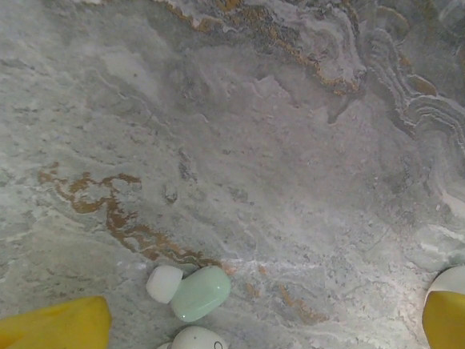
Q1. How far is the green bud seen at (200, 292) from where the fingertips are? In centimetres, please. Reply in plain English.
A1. The gap from the gripper tips to the green bud seen at (200, 292) is around 2.4 centimetres.

